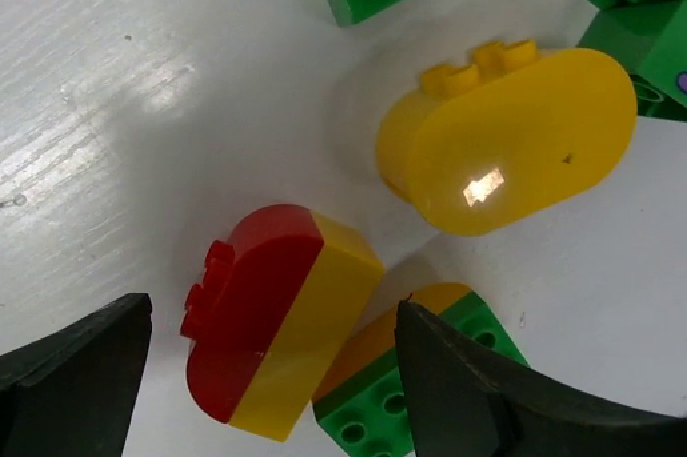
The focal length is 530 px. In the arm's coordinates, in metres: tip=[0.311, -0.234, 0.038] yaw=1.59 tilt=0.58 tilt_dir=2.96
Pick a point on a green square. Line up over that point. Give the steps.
Green square: pixel (662, 41)
Where the gripper would land: (269, 312)
Offset right in the image ≈ 0.097 m
Offset up in the image ≈ 0.073 m
Image right, in the arm's axes = (cos(yaw), sin(yaw)) = (cos(1.59), sin(1.59)) = (-0.019, 1.000)
Image up, in the arm's axes = (-sin(yaw), cos(yaw)) = (-1.000, -0.019)
Move = offset right · image right + offset up · image up = 0.097 · (-0.019, 1.000) + 0.073 · (-1.000, -0.019) = (-0.075, 0.096) m
New position = tip + move = (0.311, -0.234) + (-0.075, 0.096) = (0.236, -0.138) m
Distance to move = √((-0.075)² + 0.096²) = 0.122 m
Lined up already (within 0.02 m)? 0.122 ≥ 0.02, so no
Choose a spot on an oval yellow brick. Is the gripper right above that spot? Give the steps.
Oval yellow brick: pixel (499, 136)
Where the gripper would land: (269, 312)
Offset right in the image ≈ 0.058 m
Offset up in the image ≈ 0.050 m
Image right, in the arm's axes = (cos(yaw), sin(yaw)) = (cos(1.59), sin(1.59)) = (-0.019, 1.000)
Image up, in the arm's axes = (-sin(yaw), cos(yaw)) = (-1.000, -0.019)
Move = offset right · image right + offset up · image up = 0.058 · (-0.019, 1.000) + 0.050 · (-1.000, -0.019) = (-0.051, 0.057) m
New position = tip + move = (0.311, -0.234) + (-0.051, 0.057) = (0.260, -0.177) m
Distance to move = √((-0.051)² + 0.057²) = 0.076 m
Lined up (within 0.02 m)? 0.076 ≥ 0.02, so no
